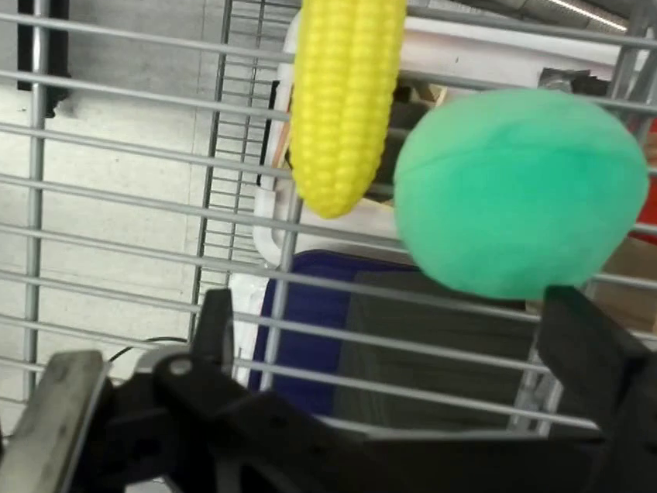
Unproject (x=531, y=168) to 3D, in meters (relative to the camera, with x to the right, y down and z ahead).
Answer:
(0.054, -0.021, 0.158)

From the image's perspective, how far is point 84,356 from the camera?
0.107 meters

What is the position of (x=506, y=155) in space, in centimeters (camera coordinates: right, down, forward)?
(4.8, -2.5, 15.9)

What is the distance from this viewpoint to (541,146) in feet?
0.517

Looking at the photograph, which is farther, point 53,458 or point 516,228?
point 516,228

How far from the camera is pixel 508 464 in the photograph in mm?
90

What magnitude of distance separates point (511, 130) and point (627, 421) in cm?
9.0

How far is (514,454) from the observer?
0.305 feet

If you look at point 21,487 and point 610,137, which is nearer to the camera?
point 21,487

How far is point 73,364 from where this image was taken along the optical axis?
0.340 feet

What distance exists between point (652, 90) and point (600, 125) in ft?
0.211

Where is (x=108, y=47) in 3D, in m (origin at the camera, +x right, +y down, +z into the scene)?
(-0.346, -0.313, 0.876)

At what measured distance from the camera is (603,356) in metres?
0.134

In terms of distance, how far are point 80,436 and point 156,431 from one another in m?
0.026

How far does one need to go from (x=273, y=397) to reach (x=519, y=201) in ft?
0.319

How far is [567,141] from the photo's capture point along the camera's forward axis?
0.157m

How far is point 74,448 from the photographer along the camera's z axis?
8.5 cm

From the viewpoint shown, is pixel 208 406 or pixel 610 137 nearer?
pixel 208 406

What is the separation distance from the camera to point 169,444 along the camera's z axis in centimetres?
11.4
